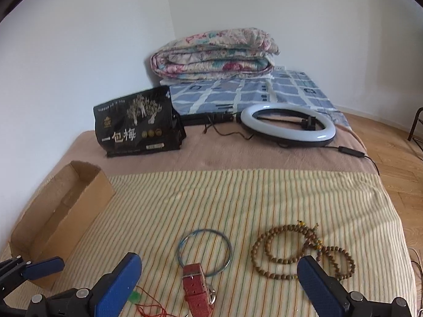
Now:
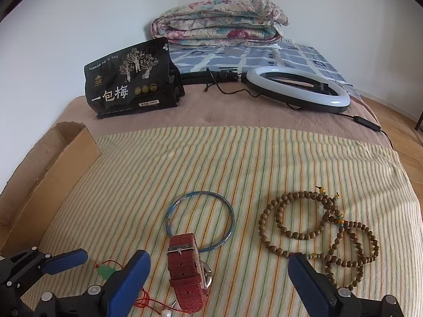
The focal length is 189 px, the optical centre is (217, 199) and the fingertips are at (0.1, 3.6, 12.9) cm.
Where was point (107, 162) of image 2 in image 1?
[122, 201]
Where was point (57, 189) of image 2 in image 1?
[78, 224]
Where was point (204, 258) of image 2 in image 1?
[209, 281]
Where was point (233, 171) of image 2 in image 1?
[230, 211]
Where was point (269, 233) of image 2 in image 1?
[259, 260]
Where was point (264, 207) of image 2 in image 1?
[255, 240]
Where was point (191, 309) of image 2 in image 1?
out of view
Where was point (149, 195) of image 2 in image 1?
[162, 231]
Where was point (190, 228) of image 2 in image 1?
[197, 258]
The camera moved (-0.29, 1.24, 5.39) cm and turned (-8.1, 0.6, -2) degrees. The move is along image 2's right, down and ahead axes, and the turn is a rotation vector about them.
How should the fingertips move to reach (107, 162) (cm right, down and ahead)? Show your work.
In image 1: (122, 201)
Lens distortion: too large to triangulate
Depth ≈ 26.4 cm
Right of the camera ≈ -17.8 cm
Down from the camera ≈ -6.0 cm
Offset = (right, down, depth) − fingertips = (-17.8, -6.0, 26.4) − (0.1, 3.6, 12.9) = (-17.9, -9.6, 13.5) cm
If I closed now, would that point be between the fingertips? no
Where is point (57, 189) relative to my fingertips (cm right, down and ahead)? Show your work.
In image 1: (78, 224)
Lens distortion: too large to triangulate
Depth ≈ 21.1 cm
Right of the camera ≈ -24.6 cm
Down from the camera ≈ -1.5 cm
Offset = (right, down, depth) − fingertips = (-24.6, -1.5, 21.1) − (0.1, 3.6, 12.9) = (-24.7, -5.1, 8.2) cm
If I closed now, would that point be between the fingertips? no
